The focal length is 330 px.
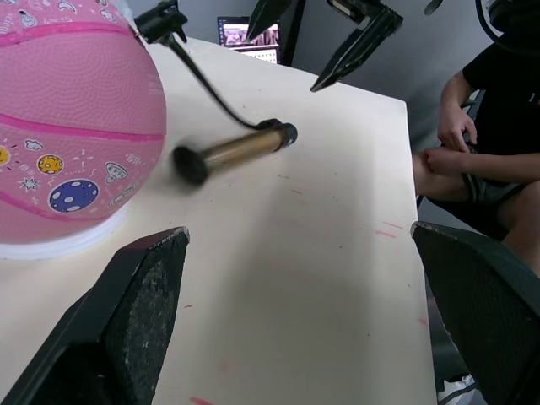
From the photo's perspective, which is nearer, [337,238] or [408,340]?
[408,340]

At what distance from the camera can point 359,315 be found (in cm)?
24.5

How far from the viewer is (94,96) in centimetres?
18.0

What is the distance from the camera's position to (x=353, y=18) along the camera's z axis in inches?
9.68

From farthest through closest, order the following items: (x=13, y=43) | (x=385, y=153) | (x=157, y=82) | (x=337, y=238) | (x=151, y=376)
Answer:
(x=385, y=153), (x=337, y=238), (x=157, y=82), (x=13, y=43), (x=151, y=376)

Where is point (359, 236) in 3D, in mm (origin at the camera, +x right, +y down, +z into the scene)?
(84, 36, 319)

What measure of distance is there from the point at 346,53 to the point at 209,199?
0.174m

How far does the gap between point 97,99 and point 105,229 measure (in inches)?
4.58

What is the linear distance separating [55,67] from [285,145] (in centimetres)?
27.8

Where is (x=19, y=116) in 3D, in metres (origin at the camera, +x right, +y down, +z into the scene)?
(-0.117, -0.038, 0.156)

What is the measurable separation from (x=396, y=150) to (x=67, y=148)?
0.438 m

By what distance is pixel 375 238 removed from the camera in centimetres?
32.2

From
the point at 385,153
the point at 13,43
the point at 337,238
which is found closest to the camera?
the point at 13,43

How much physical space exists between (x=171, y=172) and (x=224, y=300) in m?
0.163

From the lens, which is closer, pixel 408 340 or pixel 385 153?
pixel 408 340

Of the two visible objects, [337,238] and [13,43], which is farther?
[337,238]

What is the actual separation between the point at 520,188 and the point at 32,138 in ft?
3.346

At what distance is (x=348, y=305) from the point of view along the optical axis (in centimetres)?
25.0

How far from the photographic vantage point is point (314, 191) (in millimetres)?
365

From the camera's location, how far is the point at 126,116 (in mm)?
198

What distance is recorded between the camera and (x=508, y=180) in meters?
0.847

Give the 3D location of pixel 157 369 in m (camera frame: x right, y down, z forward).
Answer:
(-0.025, 0.038, 0.074)

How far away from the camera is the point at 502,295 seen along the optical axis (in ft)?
0.210
